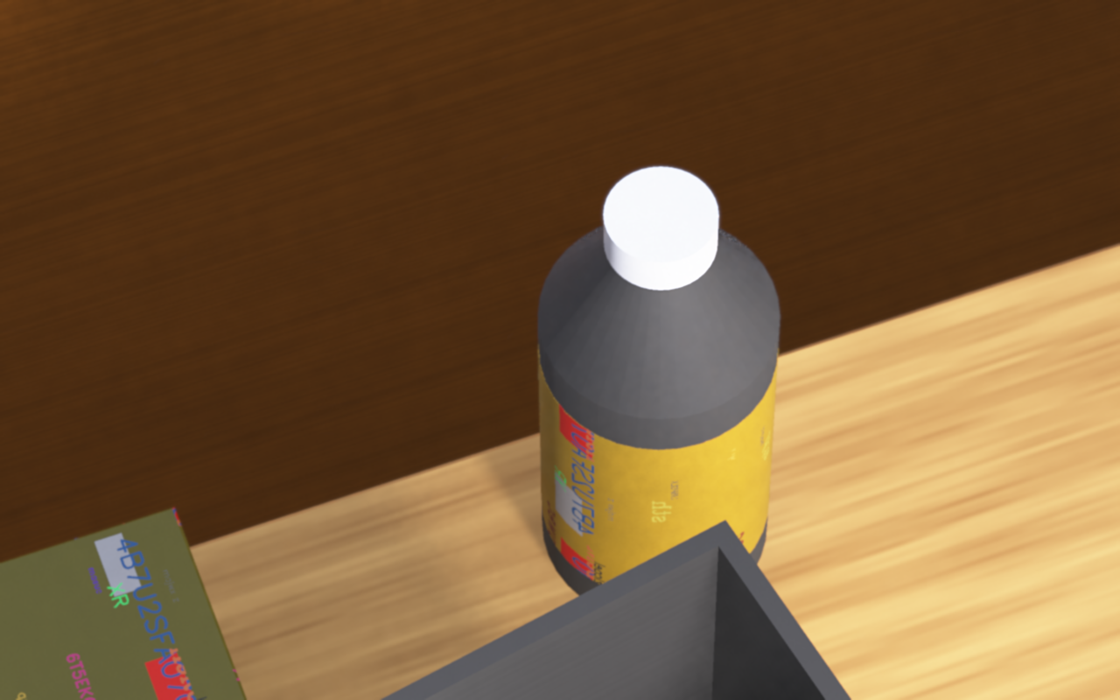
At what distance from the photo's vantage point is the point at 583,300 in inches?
50.99

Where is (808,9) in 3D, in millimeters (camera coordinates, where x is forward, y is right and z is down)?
(1866, 95, -131)

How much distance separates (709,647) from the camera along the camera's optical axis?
3.926ft

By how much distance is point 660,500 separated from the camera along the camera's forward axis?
133.4 centimetres

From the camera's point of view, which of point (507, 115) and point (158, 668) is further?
point (507, 115)

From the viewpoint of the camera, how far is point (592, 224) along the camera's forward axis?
1.94m

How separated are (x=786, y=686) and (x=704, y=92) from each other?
753 millimetres

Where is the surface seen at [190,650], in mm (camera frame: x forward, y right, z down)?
(1313, -100, 81)

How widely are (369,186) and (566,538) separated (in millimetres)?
500

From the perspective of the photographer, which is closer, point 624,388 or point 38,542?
point 624,388

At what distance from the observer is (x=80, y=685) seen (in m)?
1.31

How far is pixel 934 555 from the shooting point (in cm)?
140.4

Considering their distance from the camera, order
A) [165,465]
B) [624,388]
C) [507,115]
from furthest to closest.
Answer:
[165,465]
[507,115]
[624,388]

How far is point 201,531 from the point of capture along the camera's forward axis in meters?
2.02

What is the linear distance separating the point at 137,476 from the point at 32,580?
64.6 centimetres

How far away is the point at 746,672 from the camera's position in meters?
1.18

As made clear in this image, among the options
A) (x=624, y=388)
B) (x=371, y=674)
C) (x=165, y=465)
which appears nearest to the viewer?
(x=624, y=388)

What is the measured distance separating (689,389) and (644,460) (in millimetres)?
32

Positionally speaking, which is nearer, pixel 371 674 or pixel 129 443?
pixel 371 674

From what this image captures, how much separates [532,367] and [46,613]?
0.71 m

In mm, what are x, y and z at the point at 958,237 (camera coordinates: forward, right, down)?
(2053, 169, -48)

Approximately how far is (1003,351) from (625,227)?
208 mm

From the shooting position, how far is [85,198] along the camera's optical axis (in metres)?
1.79
